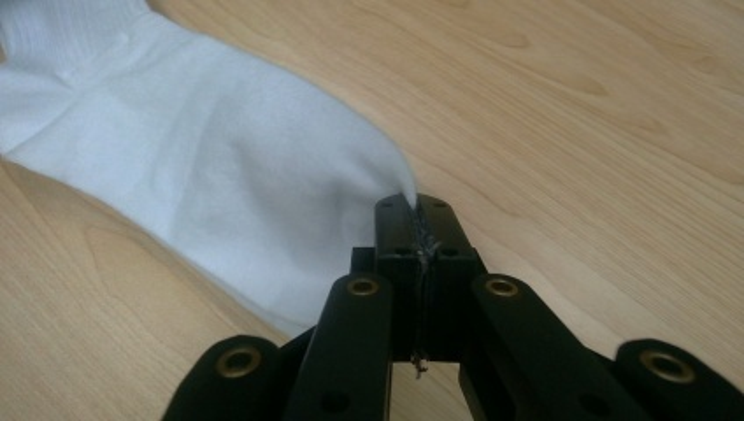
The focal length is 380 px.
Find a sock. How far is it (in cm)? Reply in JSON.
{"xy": [218, 158], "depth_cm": 17.5}
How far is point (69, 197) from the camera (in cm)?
17.1
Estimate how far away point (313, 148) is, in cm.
17.3
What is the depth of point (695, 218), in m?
0.189
